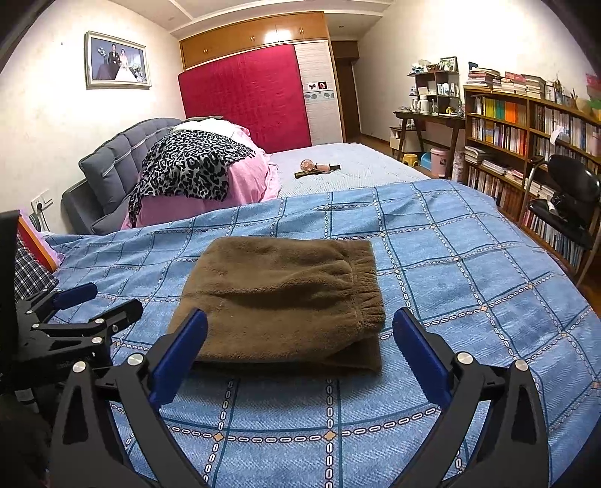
(1) The grey headboard vs the surface at (x=321, y=378), which is nearer the lens? Reply in plain English. Not visible? Then just say "missing".
Solution: Going with the surface at (x=321, y=378).
